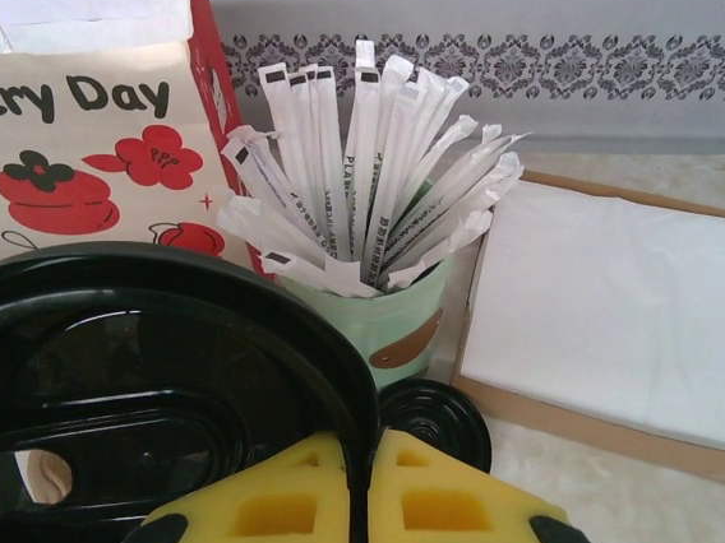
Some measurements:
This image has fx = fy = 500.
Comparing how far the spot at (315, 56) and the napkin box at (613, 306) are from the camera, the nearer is the napkin box at (613, 306).
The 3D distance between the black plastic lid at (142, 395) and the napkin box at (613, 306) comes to 36.0 centimeters.
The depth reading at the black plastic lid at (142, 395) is 10.2 centimeters.
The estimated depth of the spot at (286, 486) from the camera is 7.1 centimeters.
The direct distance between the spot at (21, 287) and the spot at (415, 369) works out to 30.0 centimeters.
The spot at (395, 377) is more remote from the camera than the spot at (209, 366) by 24.1 centimeters.
